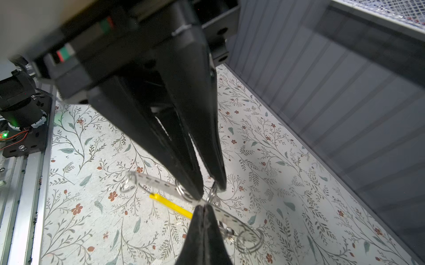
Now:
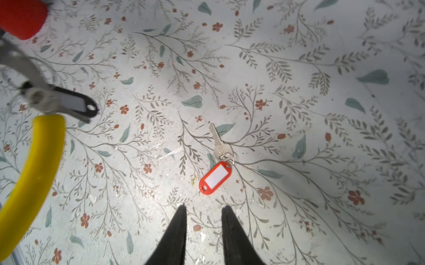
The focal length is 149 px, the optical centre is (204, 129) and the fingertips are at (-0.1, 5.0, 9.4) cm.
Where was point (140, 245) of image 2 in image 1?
[144, 230]
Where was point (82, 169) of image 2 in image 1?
[128, 164]
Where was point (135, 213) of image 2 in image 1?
[150, 208]
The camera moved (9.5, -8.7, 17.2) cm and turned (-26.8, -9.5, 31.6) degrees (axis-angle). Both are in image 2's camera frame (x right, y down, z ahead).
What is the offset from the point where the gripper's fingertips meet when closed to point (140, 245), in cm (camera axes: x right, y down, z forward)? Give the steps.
Same point in image 1: (144, 230)
Lens distortion: small
Corrected for the turn = (144, 230) rotated by (26.8, 9.5, -31.6) degrees = (210, 156)
Shift in y = 156 - 245 = -89 px
Pixels from centre = 156 - 129 = 27 px
Depth = (focal length × move down - pixels from centre × move ahead) / shift = (149 × (-8.7) - 27 × 17.2) / (-89) = (-1296.3 - 464.4) / (-89) = -1760.7 / (-89) = 19.8 cm
Right of the camera ≈ -8.5 cm
Down from the camera ≈ 14.5 cm
Offset = (right, down, depth) - fingertips = (-8.5, 14.5, 19.8) - (-0.1, 5.0, 9.4) = (-8.4, 9.5, 10.4) cm
Between the fingers? no
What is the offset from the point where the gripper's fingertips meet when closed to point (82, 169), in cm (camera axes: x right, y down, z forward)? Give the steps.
Same point in image 1: (128, 164)
Lens distortion: small
Corrected for the turn = (128, 164) rotated by (26.8, 9.5, -31.6) degrees = (167, 121)
Shift in x = 167 - 82 = 85 px
Pixels from centre = 167 - 204 = -37 px
Depth = (focal length × move right - pixels from centre × move ahead) / shift = (149 × 9.5 - (-37) × 17.2) / 85 = (1415.5 - (-636.4)) / 85 = 2051.9 / 85 = 24.1 cm
Right of the camera ≈ -19.7 cm
Down from the camera ≈ 6.1 cm
Offset = (right, down, depth) - fingertips = (-19.7, 6.1, 24.1) - (-0.1, 5.0, 9.4) = (-19.6, 1.1, 14.7) cm
Between the fingers? no
